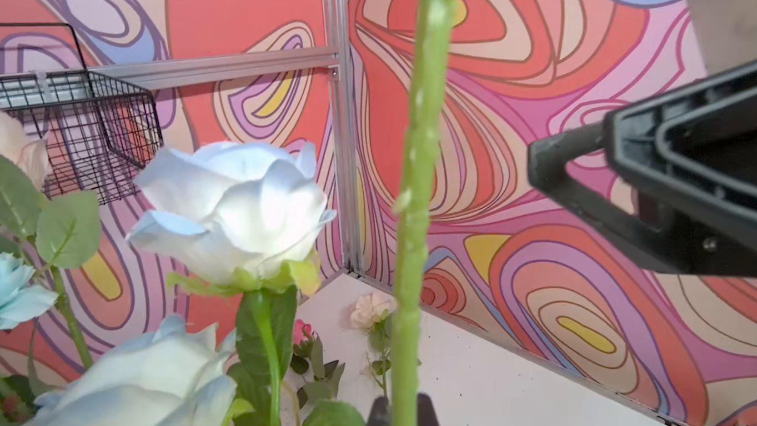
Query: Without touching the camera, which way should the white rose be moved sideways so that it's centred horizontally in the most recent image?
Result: right
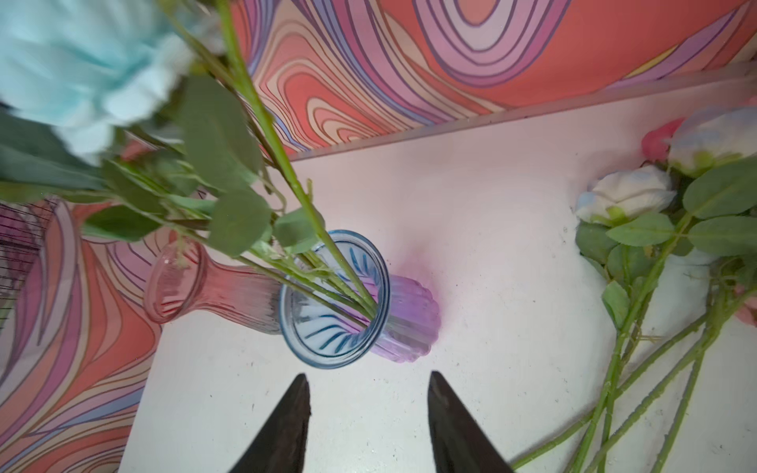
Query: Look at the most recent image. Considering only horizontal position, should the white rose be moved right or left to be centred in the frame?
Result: left
